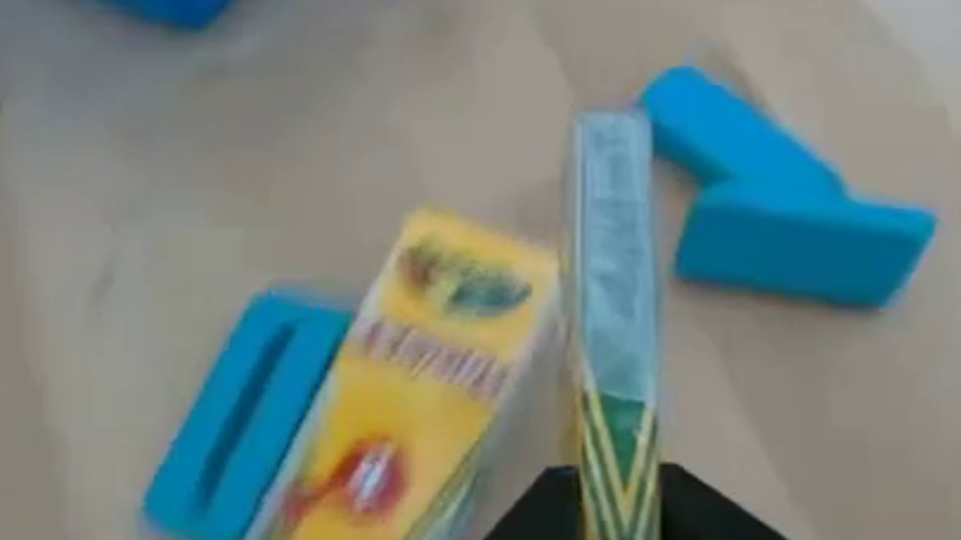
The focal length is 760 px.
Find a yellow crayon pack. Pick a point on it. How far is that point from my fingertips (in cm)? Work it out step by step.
Where the fingertips would meet: pixel (610, 492), depth ≈ 10.9 cm
Yellow crayon pack: pixel (368, 503), depth ≈ 14.4 cm
Ahead = object depth − fingertip depth = 14.4 − 10.9 = 3.5 cm
Right of the fingertips ≈ -4.2 cm
Down from the fingertips ≈ 0.8 cm
Straight-line distance = √(ahead² + right² + down²) = √(3.5² + (-4.2)² + 0.8²) = 5.5 cm
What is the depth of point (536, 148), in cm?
19.6
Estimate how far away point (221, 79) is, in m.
0.20
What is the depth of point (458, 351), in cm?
15.8
